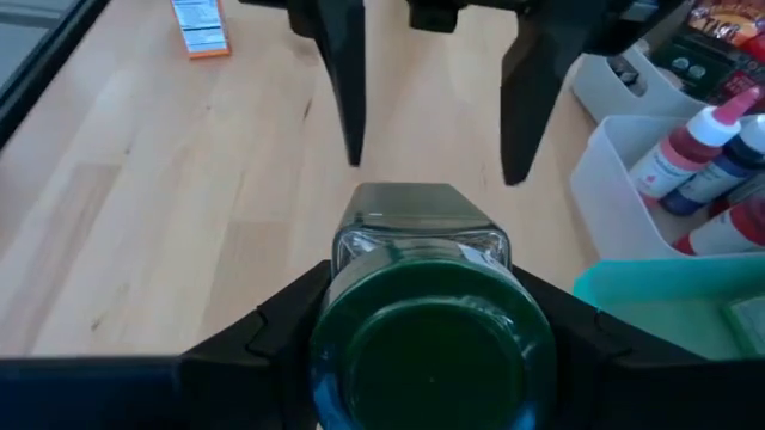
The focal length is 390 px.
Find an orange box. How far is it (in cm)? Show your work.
Position in the image: (200, 28)
Endpoints: (180, 31), (224, 22)
Span in the image = √((224 − 180)² + (31 − 22)²) = 45 px
Actual span ≈ 4.0 cm
Distance from the camera = focal length × actual span / span in the image = 390 × 4.0 / 45 = 34.7 cm
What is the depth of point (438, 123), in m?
0.378
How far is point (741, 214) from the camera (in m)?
0.270
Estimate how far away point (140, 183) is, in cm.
30.4
